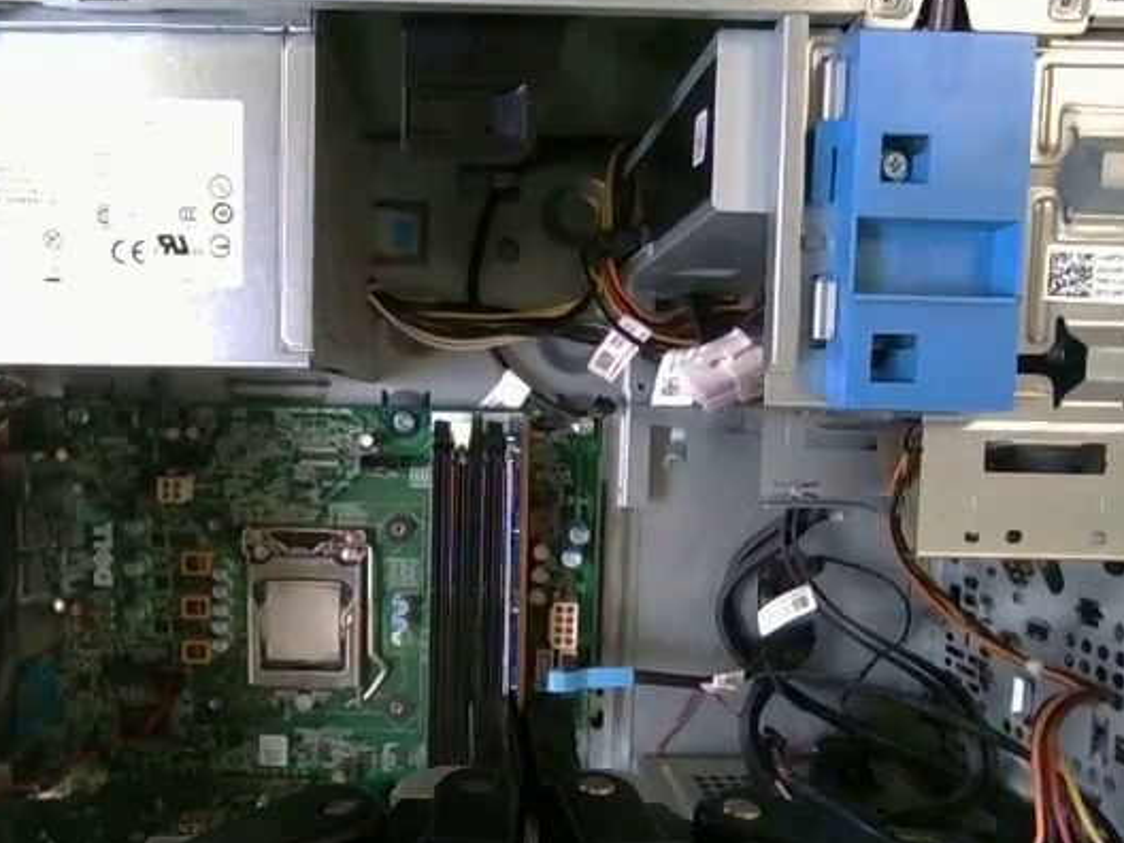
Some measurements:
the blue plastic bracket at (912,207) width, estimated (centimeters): 4.5
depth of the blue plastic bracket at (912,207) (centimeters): 18.1
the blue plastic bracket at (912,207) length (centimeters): 8.1
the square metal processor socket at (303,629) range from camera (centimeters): 34.2
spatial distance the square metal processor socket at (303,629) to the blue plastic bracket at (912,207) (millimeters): 258
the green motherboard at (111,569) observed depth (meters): 0.346
